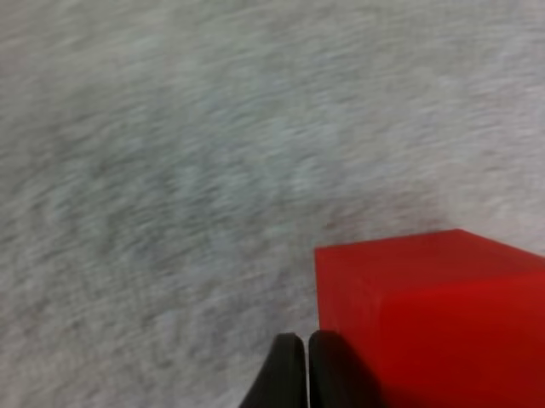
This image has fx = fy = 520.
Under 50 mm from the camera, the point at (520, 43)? no
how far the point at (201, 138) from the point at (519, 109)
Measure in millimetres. 73 mm
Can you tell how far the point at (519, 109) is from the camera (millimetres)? 120 mm
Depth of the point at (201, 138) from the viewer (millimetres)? 113 mm
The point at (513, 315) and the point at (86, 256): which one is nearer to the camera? the point at (513, 315)
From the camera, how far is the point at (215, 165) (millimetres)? 115 mm
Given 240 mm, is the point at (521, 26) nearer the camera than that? yes
